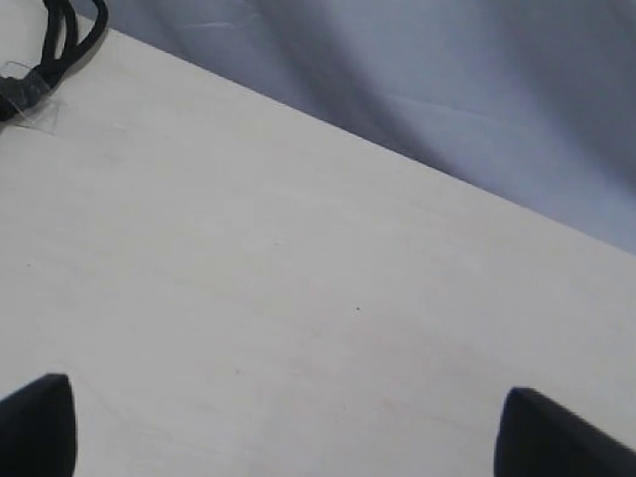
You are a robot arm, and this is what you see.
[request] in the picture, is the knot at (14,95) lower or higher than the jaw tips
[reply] Higher
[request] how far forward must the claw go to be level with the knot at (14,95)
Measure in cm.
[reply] 31.8cm
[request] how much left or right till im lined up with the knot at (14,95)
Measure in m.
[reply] Left: 0.167m
